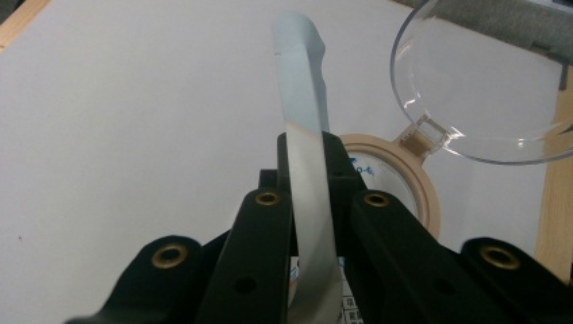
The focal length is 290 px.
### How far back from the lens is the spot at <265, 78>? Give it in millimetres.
Its depth is about 279 millimetres.

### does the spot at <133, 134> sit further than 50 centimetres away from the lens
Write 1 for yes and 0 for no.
0

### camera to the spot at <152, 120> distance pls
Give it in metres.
It's roughly 0.260 metres from the lens.

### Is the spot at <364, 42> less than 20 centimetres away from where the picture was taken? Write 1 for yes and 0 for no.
0

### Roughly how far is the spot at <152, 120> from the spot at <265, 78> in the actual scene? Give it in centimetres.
They're about 11.0 centimetres apart.

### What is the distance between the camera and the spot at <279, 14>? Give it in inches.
Approximately 12.0 inches.

